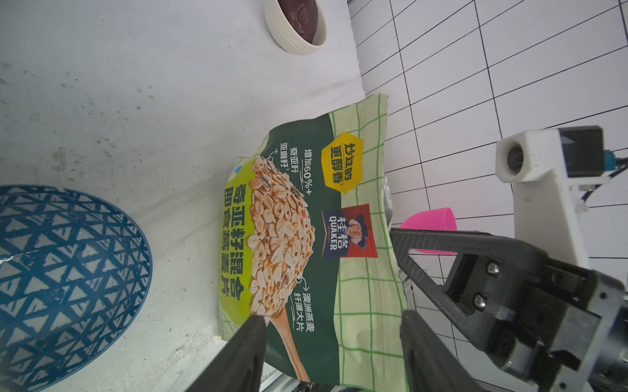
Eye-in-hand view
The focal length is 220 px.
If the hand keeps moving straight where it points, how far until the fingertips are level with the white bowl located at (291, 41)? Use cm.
about 34.3 cm
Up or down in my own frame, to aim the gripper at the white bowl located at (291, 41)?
up
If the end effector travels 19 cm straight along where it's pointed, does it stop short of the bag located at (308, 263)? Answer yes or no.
no
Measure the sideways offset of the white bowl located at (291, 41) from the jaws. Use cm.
left 5.1 cm
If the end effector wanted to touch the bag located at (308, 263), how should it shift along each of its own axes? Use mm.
left 13 mm, down 41 mm and forward 78 mm
